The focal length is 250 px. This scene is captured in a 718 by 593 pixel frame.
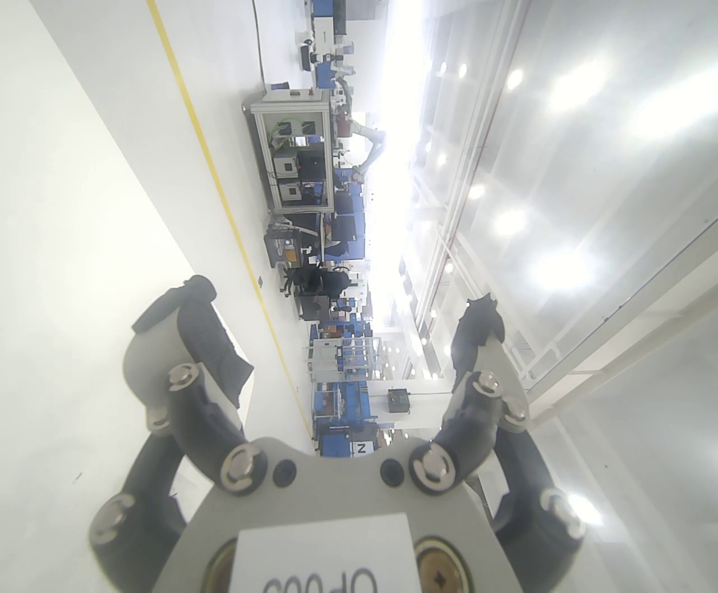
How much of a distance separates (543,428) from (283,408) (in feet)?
17.068

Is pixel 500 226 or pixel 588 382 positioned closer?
pixel 588 382

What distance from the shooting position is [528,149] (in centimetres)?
485.7

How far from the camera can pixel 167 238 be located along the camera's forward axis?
49.0 cm

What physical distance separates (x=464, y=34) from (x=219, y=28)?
20.822 feet

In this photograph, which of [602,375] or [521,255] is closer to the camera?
[602,375]

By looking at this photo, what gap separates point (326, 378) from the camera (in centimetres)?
602.9

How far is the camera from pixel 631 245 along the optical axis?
3.432 m

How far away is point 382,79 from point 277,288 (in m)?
5.742

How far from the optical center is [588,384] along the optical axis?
4.167 metres

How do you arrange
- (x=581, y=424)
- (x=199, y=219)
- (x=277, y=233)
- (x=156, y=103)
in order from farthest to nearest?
1. (x=581, y=424)
2. (x=277, y=233)
3. (x=199, y=219)
4. (x=156, y=103)

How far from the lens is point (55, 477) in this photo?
288 millimetres

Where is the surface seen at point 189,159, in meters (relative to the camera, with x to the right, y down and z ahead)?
(-1.058, -0.917, 1.704)

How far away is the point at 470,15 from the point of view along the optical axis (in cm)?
549.2

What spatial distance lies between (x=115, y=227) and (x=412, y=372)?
8.252m

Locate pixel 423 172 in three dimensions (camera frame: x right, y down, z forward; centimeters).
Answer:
(219.2, -340.6, 699.5)

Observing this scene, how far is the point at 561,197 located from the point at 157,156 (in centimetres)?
567.8

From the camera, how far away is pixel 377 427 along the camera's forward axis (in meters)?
6.558

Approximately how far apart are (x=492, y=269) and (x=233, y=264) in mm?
5778

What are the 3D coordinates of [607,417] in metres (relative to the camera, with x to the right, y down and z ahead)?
(4.221, 1.972, 4.028)

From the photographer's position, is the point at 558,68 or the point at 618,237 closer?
the point at 618,237

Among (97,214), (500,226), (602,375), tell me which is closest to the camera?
(97,214)

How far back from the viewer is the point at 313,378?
6.001 meters
